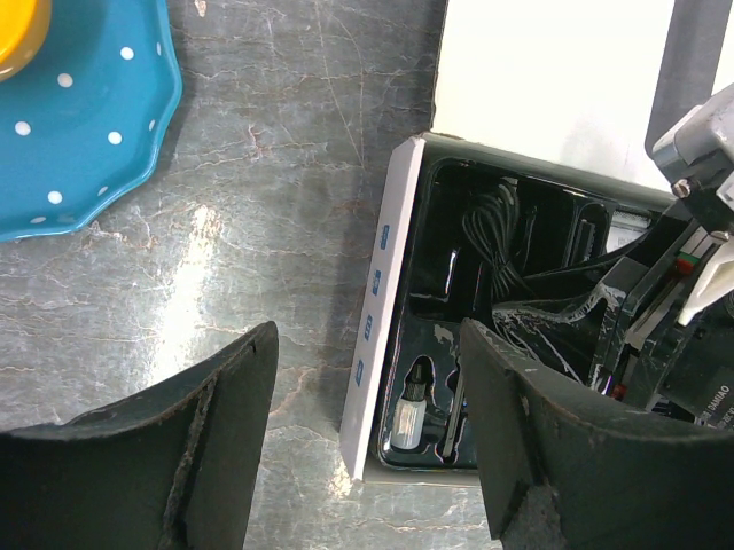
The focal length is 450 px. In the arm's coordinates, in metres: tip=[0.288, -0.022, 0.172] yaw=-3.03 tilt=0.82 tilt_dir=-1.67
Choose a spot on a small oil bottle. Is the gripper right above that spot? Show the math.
Small oil bottle: at (411, 403)
Going straight down, the gripper lands at: (317, 285)
Error right in the image ≈ 0.051 m
Error up in the image ≈ -0.070 m
Image right, in the arm's axes = (cos(yaw), sin(yaw)) = (cos(-3.03), sin(-3.03)) = (-0.994, -0.111)
Image up, in the arm's axes = (-sin(yaw), cos(yaw)) = (0.111, -0.994)
Move = error right × image right + error up × image up = 0.051 × (-0.994, -0.111) + (-0.070) × (0.111, -0.994) = (-0.058, 0.064) m
Target = tip + move = (0.288, -0.022) + (-0.058, 0.064) = (0.230, 0.042) m
Distance to move = √((-0.058)² + 0.064²) = 0.086 m
Lined up (within 0.02 m)? 0.086 ≥ 0.02, so no
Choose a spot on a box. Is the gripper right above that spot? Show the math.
Box: at (548, 94)
Going straight down, the gripper lands at: (317, 285)
Error right in the image ≈ 0.132 m
Error up in the image ≈ 0.116 m
Image right, in the arm's axes = (cos(yaw), sin(yaw)) = (cos(-3.03), sin(-3.03)) = (-0.994, -0.111)
Image up, in the arm's axes = (-sin(yaw), cos(yaw)) = (0.111, -0.994)
Move = error right × image right + error up × image up = 0.132 × (-0.994, -0.111) + 0.116 × (0.111, -0.994) = (-0.118, -0.130) m
Target = tip + move = (0.288, -0.022) + (-0.118, -0.130) = (0.170, -0.152) m
Distance to move = √((-0.118)² + (-0.130)²) = 0.176 m
Lined up (within 0.02 m)? 0.176 ≥ 0.02, so no
